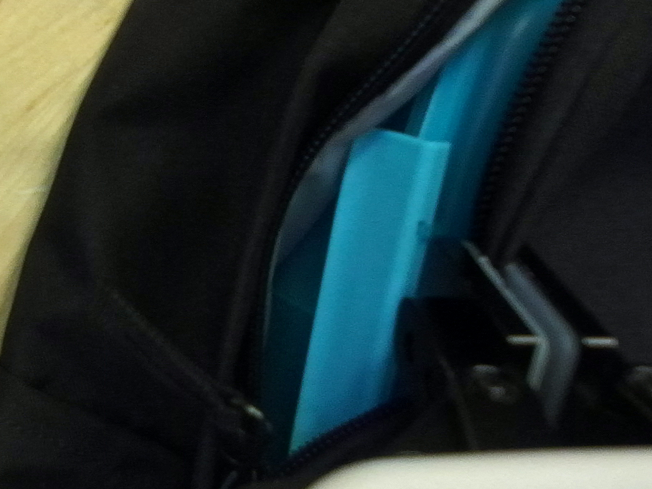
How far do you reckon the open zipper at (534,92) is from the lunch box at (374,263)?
Best guess: 1.8 in.
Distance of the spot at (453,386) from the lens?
Maybe 5.0 in.
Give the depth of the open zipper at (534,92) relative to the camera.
About 6.3 in from the camera.
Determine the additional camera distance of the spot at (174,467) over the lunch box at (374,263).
2.0 in behind.
